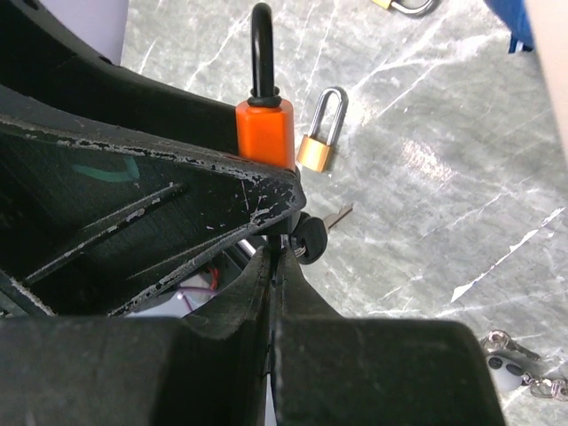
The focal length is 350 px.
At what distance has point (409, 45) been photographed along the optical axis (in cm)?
25.6

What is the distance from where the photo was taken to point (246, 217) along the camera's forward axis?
0.111m

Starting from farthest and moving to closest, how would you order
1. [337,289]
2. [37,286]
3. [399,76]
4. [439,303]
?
[337,289] > [439,303] > [399,76] > [37,286]

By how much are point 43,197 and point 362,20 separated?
0.851 feet

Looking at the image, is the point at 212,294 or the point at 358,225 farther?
the point at 212,294

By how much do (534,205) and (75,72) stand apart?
0.273 metres

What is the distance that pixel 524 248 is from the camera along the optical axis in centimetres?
24.5

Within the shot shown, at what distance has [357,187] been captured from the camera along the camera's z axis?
0.314 m

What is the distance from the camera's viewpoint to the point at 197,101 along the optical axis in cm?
14.2

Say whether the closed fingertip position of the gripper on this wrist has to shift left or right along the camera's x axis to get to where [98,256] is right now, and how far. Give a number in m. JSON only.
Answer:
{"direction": "left", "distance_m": 0.055}

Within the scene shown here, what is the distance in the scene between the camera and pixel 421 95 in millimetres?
260

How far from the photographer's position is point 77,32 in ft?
1.484

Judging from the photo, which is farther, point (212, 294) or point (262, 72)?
point (212, 294)

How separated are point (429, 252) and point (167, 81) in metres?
0.364

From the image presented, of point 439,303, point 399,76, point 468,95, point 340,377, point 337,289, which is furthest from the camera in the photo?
point 337,289

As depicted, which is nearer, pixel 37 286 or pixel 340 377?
pixel 340 377

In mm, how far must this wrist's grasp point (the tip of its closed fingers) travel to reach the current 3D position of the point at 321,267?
222

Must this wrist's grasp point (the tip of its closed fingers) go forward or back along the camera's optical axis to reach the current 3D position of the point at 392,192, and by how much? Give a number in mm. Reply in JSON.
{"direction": "forward", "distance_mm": 145}

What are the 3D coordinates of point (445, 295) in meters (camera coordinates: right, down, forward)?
(0.130, 0.071, 0.290)

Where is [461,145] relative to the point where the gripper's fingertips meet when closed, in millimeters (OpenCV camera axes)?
(130, -66, 103)

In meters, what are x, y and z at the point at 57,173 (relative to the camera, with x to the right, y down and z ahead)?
(-0.064, -0.010, 0.095)

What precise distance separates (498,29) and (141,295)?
0.256 meters

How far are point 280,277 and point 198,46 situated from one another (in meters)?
0.361

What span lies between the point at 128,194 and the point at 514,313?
28.1cm

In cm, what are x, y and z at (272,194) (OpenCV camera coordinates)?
(-0.5, -0.5, 10.9)

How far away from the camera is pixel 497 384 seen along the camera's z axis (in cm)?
26.2

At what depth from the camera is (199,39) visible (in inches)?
15.08
